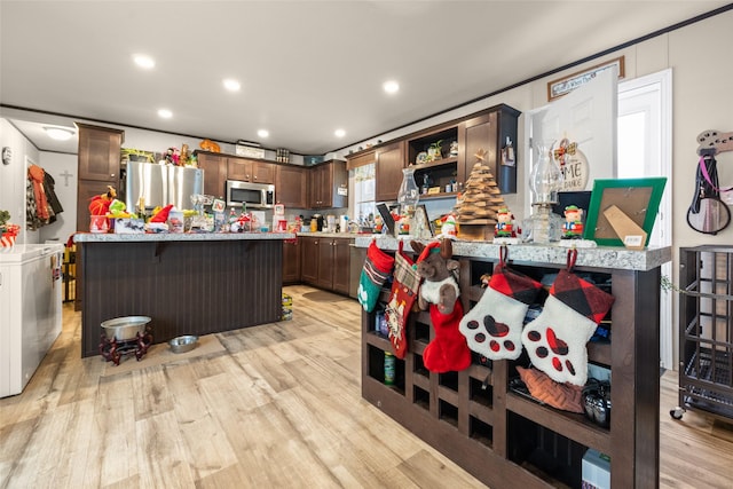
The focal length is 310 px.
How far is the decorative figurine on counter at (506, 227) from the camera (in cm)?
118.8
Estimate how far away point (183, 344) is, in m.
2.535
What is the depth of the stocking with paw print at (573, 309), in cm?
91.0
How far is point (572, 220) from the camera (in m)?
1.012
